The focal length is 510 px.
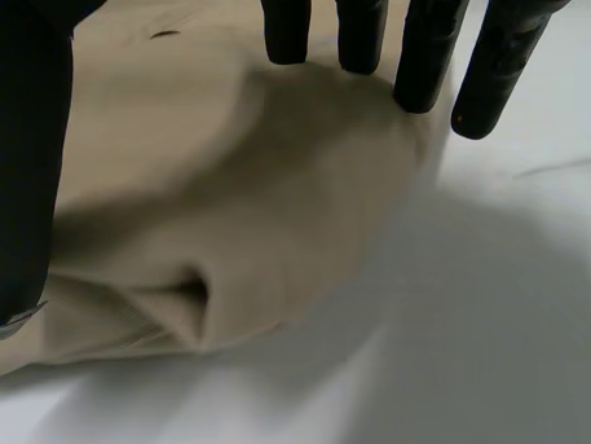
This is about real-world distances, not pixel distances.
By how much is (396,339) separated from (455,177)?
91mm

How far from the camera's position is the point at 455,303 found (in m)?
0.138

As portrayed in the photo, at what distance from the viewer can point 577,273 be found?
14.4cm

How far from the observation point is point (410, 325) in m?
0.134

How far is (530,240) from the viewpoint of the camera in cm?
16.0

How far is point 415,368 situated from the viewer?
4.79 inches

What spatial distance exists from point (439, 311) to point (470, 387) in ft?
0.085

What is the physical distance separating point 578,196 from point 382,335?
0.097 meters

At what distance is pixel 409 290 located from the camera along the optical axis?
5.71 inches

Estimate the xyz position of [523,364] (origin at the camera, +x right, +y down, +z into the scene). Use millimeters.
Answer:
(52, 32, 117)

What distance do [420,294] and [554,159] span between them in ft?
0.338

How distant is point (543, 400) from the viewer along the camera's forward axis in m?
0.109

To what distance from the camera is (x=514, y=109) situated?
10.28 inches

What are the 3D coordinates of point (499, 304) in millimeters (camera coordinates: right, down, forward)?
(53, 22, 135)

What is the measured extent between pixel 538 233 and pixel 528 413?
72mm

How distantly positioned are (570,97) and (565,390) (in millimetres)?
202

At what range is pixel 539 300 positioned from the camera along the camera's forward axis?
0.444 feet

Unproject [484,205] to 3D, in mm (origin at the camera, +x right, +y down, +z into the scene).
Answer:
(65, -6, 181)
